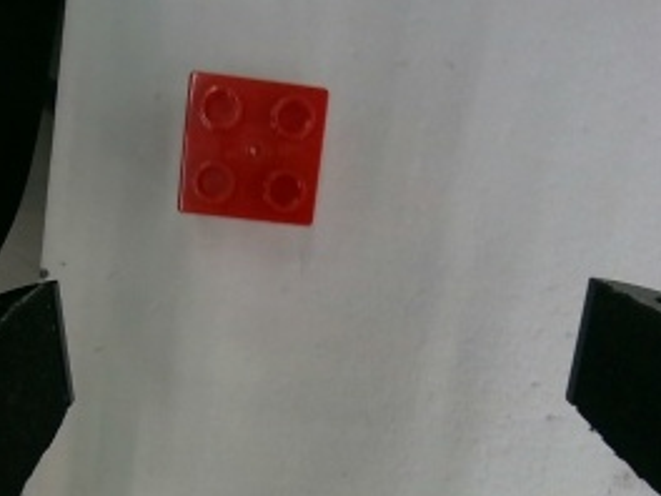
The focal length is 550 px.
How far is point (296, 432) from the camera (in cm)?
18.1
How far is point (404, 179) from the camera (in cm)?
17.0
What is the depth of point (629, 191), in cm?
17.8
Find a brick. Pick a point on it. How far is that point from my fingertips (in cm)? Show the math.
Where the fingertips would meet: pixel (302, 311), depth ~ 11.2 cm
Brick: pixel (254, 146), depth ~ 11.8 cm
Forward = object depth - fingertip depth = 11.8 - 11.2 = 0.6 cm
Right of the fingertips ~ -1.0 cm
Down from the fingertips ~ -3.5 cm
Distance = sqrt(forward**2 + right**2 + down**2) = sqrt(0.6**2 + (-1.0)**2 + (-3.5)**2) = 3.7 cm
